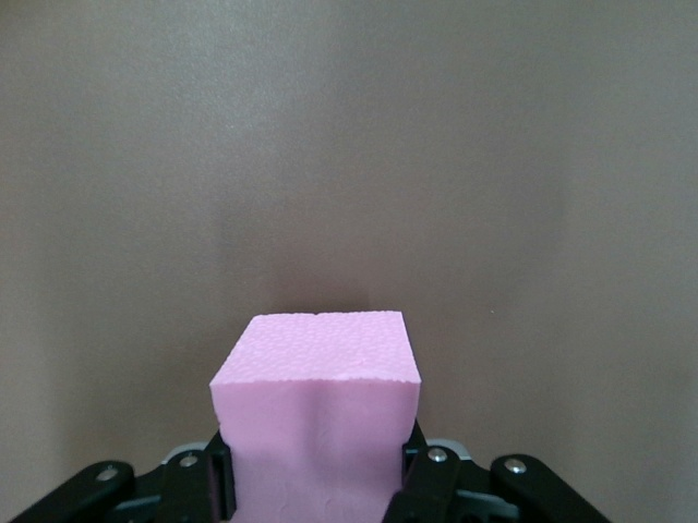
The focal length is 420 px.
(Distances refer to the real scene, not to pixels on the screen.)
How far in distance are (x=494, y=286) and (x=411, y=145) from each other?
71 millimetres

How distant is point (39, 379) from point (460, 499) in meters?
0.182

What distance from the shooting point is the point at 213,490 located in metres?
0.103

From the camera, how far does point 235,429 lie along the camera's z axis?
0.399ft

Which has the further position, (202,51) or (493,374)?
(493,374)

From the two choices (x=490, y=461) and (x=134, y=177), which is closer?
(x=134, y=177)

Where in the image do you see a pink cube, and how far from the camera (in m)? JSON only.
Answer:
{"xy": [317, 426], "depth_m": 0.122}

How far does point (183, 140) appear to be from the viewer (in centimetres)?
17.1

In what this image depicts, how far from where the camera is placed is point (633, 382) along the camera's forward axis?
0.196 m

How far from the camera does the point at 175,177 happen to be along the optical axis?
0.173 meters

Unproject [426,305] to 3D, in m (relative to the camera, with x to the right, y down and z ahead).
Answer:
(0.033, 0.019, 0.186)

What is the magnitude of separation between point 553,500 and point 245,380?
8.1cm

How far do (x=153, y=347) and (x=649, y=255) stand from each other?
0.222 meters

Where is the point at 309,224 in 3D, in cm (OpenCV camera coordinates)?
(-1.8, -1.6, 17.8)

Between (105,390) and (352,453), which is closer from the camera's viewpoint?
(352,453)

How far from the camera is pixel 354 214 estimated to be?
17.8cm

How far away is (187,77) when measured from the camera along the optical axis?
0.167 m

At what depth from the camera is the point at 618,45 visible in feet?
0.562
